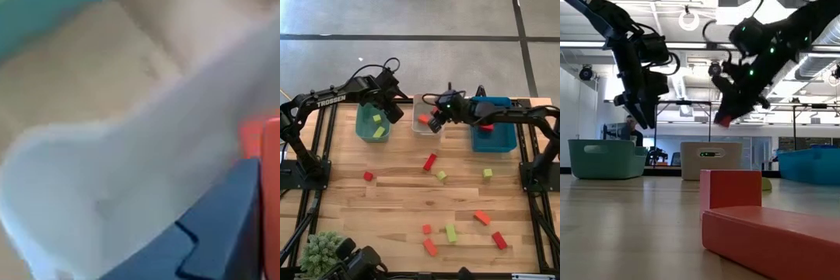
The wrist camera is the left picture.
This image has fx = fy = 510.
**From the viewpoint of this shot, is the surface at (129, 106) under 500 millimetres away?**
Yes

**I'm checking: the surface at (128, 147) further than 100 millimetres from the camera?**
Yes

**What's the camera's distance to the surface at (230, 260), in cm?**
6.9 centimetres

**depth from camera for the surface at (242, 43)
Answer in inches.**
8.8 inches

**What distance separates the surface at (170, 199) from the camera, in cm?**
25.7 centimetres

